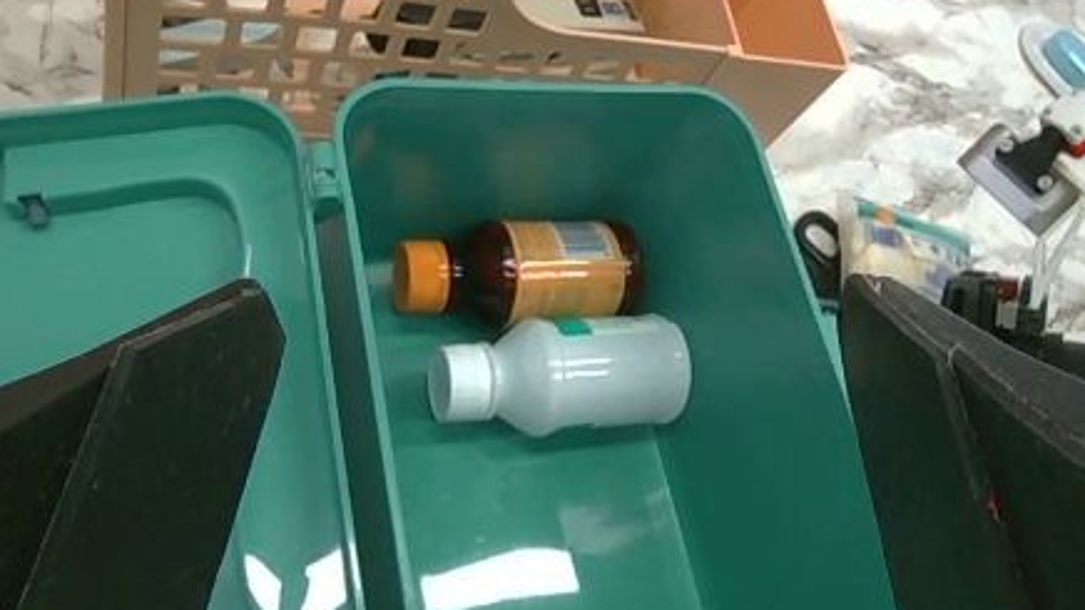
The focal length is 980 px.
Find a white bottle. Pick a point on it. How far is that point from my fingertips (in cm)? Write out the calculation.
Where the fingertips would meet: pixel (556, 299), depth ≈ 14.9 cm
White bottle: pixel (581, 369), depth ≈ 37.2 cm
Ahead = object depth − fingertip depth = 37.2 − 14.9 = 22.3 cm
Right of the fingertips ≈ -0.2 cm
Down from the fingertips ≈ 5.5 cm
Straight-line distance = √(ahead² + right² + down²) = √(22.3² + (-0.2)² + 5.5²) = 23.0 cm
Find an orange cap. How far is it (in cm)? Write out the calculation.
Pixel: (421, 287)
Edge pixels: (420, 242), (420, 312)
Size in the image = 312 − 242 = 70 px
True size ≈ 2.7 cm
Depth = focal length × true size / size in the image = 980 × 2.7 / 70 = 37.8 cm
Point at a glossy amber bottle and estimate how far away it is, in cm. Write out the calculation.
Pixel: (508, 275)
Edge pixels: (394, 273), (643, 273)
Size in the image = 643 − 394 = 249 px
True size ≈ 10.2 cm
Depth = focal length × true size / size in the image = 980 × 10.2 / 249 = 40.1 cm
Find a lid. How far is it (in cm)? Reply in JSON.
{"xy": [28, 237], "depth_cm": 27.7}
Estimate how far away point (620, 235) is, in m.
0.414
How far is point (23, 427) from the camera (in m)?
0.087
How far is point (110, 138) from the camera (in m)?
0.289
